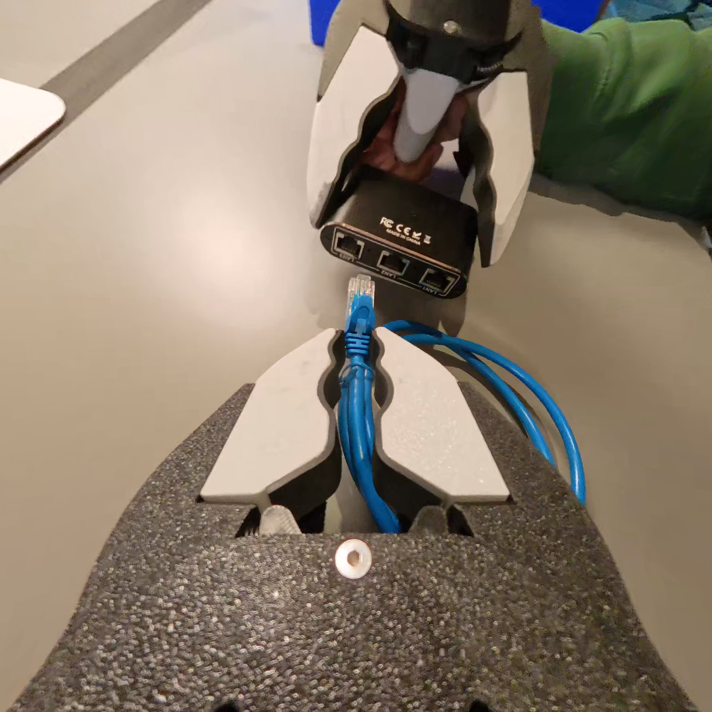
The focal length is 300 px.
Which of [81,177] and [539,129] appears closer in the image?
[539,129]

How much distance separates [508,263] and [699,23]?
5.354 metres

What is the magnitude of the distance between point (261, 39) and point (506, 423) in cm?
47.7

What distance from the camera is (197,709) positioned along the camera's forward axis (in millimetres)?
36

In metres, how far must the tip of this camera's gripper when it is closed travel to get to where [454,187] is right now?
0.213

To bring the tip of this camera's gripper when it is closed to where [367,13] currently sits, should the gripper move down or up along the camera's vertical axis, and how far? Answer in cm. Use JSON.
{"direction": "up", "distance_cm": 15.2}

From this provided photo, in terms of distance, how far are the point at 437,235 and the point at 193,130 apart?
0.251 m

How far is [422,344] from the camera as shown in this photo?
17.8cm

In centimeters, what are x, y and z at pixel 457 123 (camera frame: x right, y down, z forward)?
(6.5, -14.9, 19.1)

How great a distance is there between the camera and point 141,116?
25.7 cm

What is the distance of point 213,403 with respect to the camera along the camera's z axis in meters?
0.166

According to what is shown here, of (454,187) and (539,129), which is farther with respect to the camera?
(454,187)

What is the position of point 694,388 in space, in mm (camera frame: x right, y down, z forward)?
(241, 23, 213)

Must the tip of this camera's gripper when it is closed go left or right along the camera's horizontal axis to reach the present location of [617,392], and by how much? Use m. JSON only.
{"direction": "right", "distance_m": 0.179}

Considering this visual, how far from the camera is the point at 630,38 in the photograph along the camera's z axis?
21.9cm

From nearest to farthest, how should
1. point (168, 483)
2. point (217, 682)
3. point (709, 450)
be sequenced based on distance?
point (217, 682) < point (168, 483) < point (709, 450)

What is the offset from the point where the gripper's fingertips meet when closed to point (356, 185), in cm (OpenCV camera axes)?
(0.1, -7.7, 0.9)

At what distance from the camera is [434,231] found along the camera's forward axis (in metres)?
0.150

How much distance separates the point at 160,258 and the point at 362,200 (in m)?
0.145

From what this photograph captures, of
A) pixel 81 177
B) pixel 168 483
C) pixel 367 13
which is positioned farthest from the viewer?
pixel 81 177

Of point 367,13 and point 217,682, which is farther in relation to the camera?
point 367,13

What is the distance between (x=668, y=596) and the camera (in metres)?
0.155

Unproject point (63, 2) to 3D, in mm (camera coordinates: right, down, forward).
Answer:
(-307, -372, 314)

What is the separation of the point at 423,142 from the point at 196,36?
1.072 feet

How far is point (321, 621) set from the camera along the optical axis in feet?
0.141

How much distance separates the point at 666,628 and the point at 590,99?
34.7 cm

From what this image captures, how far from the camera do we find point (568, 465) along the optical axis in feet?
0.583
